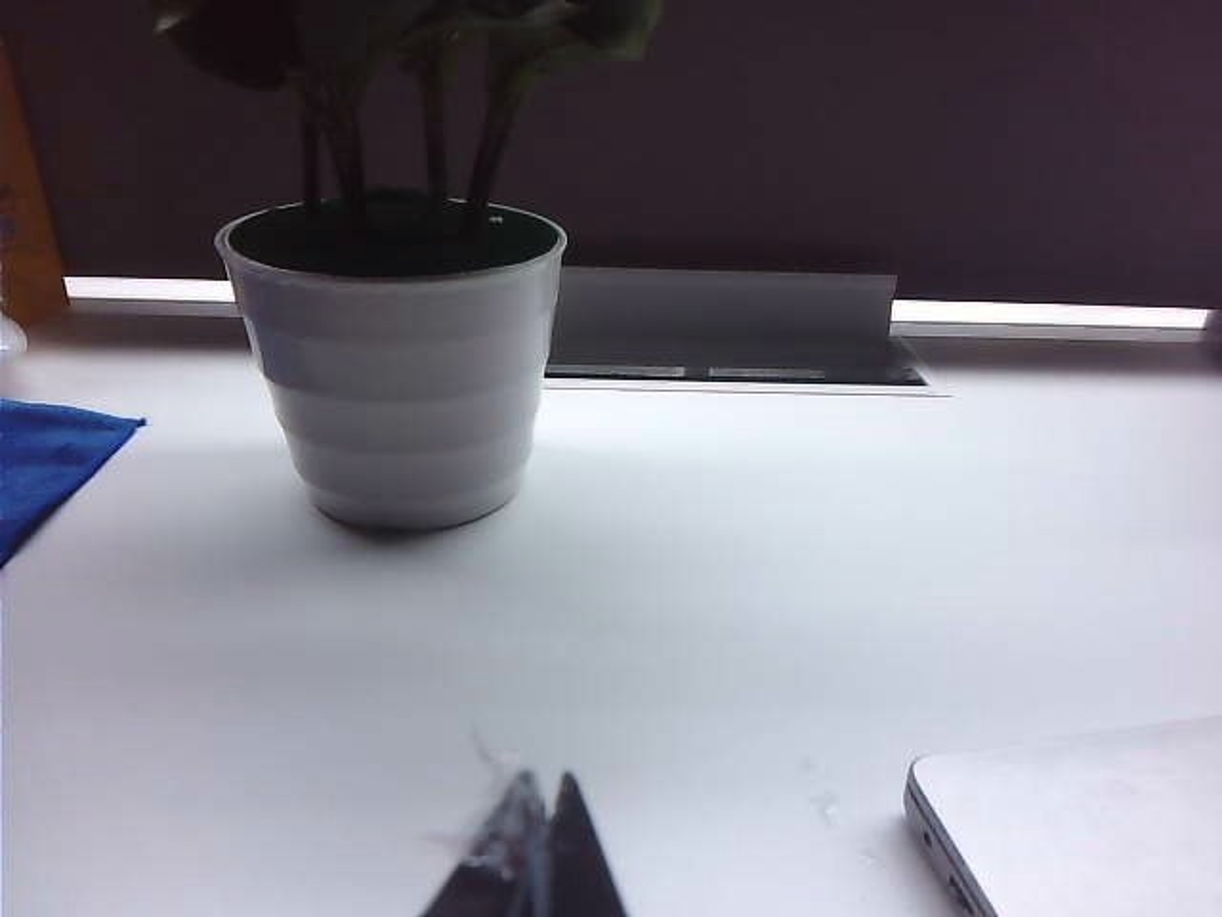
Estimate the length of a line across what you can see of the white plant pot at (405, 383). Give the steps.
True span ≈ 12.8 cm
Edge pixels: (261, 372), (540, 377)
Span in the image = sqrt((540 - 261)^2 + (377 - 372)^2) = 279 px
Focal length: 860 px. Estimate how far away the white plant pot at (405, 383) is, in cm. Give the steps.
Depth = focal length * true span / span in the image = 860 * 12.8 / 279 = 39.5 cm
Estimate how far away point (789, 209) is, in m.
0.695
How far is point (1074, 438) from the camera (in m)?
0.558
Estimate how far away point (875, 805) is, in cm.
29.8
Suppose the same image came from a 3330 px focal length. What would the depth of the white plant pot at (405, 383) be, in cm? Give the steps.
Depth = focal length * true span / span in the image = 3330 * 12.8 / 279 = 152.8 cm
